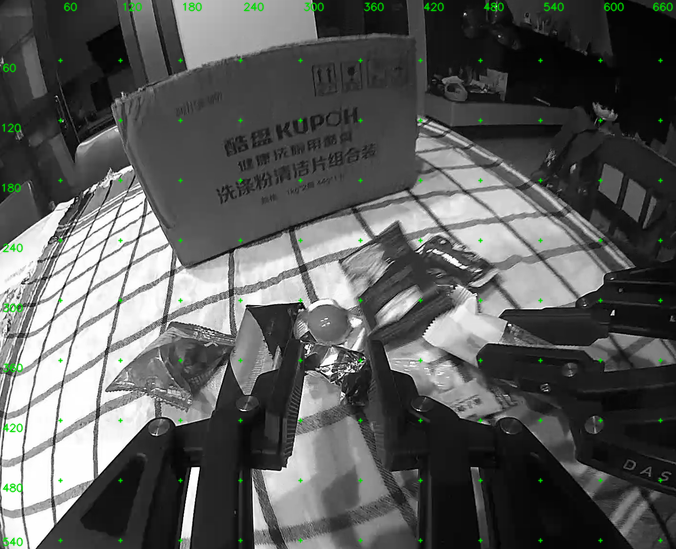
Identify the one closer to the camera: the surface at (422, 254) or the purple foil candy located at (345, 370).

The purple foil candy located at (345, 370).

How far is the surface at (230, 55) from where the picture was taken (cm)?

Roughly 96.6 cm.

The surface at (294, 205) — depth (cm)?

Roughly 24.1 cm.

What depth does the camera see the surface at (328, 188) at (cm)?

Roughly 24.4 cm.

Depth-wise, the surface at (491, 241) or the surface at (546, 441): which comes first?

The surface at (546, 441).

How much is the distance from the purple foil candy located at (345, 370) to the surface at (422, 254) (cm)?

Roughly 11.3 cm.

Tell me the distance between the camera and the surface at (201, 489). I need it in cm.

Roughly 4.7 cm.

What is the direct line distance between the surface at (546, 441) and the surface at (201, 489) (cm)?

Roughly 16.1 cm.

